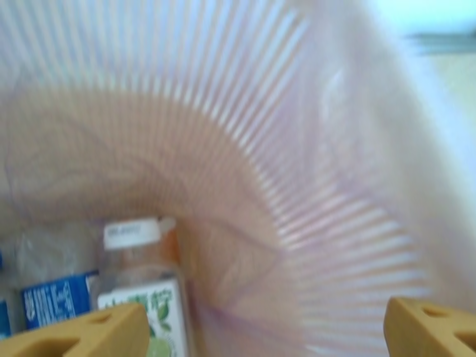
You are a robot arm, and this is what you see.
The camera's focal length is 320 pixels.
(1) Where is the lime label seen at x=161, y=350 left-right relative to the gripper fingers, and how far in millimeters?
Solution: left 75 mm
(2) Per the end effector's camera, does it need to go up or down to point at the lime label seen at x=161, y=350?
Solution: down
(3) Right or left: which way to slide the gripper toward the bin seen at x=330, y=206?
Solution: right
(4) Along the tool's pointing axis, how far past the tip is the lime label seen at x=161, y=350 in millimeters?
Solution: around 91 mm
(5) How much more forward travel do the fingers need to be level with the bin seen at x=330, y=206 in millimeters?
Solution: around 68 mm
